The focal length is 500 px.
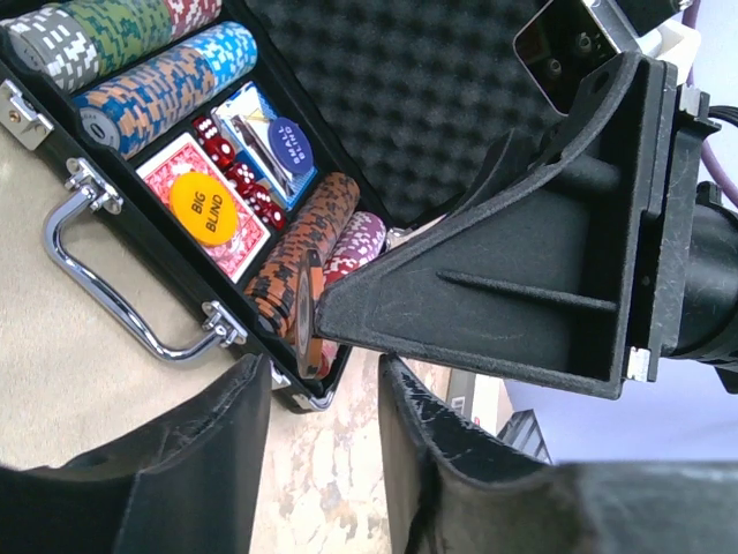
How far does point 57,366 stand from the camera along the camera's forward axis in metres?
0.238

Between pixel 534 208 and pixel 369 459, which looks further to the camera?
pixel 369 459

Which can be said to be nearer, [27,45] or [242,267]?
[27,45]

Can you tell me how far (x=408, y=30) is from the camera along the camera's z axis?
39.6cm

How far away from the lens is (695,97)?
14.8cm

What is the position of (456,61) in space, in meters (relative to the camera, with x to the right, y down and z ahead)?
(0.070, -0.175, 0.406)

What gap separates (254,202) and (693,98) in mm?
274

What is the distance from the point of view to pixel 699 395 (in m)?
0.622

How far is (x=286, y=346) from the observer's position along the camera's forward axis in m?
0.315

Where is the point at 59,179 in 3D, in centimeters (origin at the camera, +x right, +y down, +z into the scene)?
(-17.2, -5.4, 26.6)

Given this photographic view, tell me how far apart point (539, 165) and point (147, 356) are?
0.234 meters

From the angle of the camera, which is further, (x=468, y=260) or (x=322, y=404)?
(x=322, y=404)

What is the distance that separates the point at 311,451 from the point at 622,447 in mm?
510

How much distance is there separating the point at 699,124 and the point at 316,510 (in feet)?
1.048

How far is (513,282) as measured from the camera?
145mm

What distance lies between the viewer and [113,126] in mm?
258

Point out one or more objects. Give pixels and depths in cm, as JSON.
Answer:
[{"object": "red-backed card deck", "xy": [162, 181], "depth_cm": 29.4}, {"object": "silver handle", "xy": [108, 297], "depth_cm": 26.4}]

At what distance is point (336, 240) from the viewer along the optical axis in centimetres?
39.3
